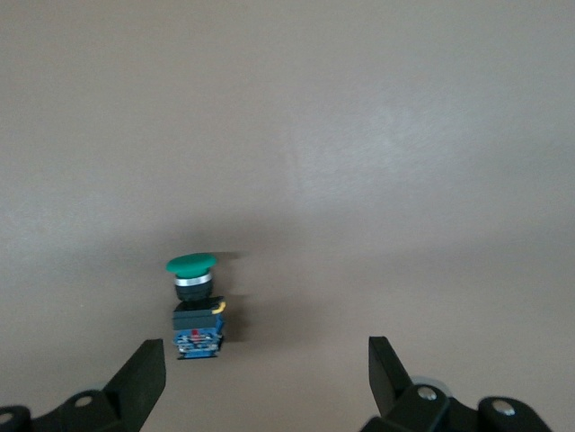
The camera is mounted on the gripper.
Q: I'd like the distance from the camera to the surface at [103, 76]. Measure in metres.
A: 0.281 m.
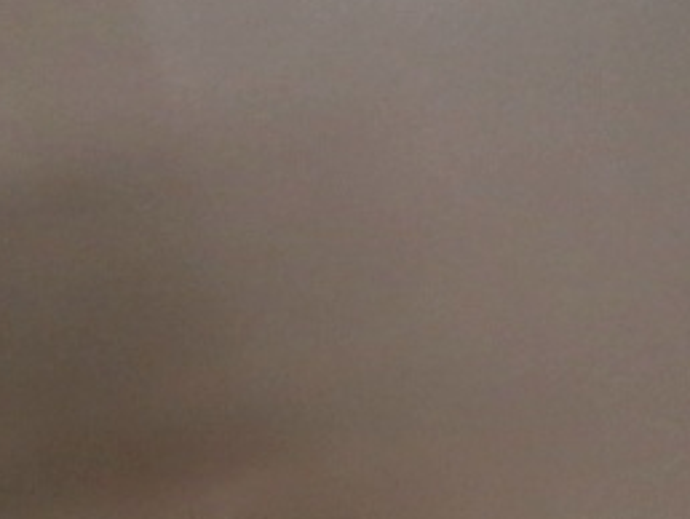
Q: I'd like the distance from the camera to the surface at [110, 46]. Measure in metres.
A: 0.437 m.
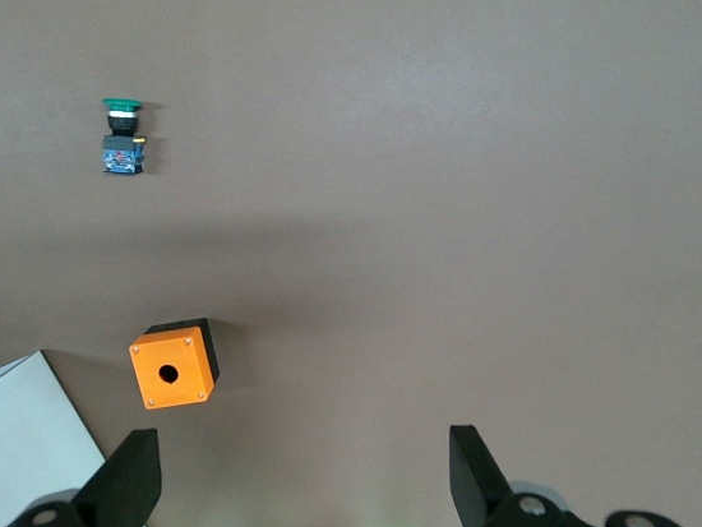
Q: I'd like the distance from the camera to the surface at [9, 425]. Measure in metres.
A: 0.500 m.
